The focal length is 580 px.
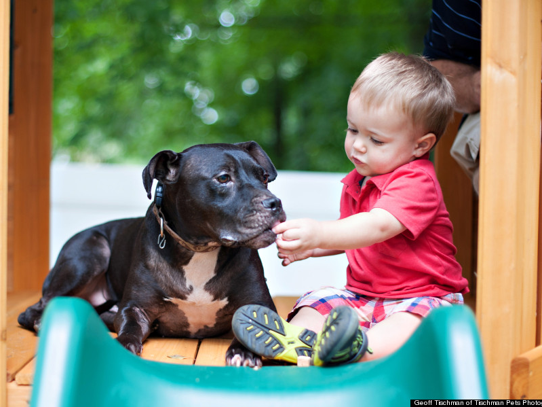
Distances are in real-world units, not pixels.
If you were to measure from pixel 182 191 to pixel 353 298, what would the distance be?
0.95 m

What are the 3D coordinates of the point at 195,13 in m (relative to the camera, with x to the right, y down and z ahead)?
(-1.44, -3.59, 11.03)

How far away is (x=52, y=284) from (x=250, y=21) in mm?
9352

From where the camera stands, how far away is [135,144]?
39.5 feet

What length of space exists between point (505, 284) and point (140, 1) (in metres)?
9.06

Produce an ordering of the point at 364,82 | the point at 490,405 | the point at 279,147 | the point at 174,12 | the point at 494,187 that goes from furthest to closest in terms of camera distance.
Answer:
the point at 279,147, the point at 174,12, the point at 364,82, the point at 494,187, the point at 490,405

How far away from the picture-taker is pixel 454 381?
67.3 inches

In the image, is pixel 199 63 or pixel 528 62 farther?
pixel 199 63

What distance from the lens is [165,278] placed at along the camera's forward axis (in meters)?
2.80

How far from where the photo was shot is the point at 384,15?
34.1ft

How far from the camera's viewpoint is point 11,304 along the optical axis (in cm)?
384

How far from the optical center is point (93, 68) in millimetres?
11334

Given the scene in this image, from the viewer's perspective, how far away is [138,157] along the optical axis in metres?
12.2

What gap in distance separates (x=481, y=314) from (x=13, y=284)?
11.5ft

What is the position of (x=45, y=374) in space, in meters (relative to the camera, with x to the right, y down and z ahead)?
(-0.65, 0.49, 1.67)

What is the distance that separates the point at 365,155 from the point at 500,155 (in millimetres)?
648

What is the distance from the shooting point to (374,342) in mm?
2347

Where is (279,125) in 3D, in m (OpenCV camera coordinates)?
(0.17, -1.67, 12.55)

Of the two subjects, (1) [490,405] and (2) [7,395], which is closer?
(1) [490,405]

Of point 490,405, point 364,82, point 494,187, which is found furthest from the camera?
point 364,82

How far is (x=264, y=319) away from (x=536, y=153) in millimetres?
1292

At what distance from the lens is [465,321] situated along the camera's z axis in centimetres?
182

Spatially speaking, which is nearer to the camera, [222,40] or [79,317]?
[79,317]
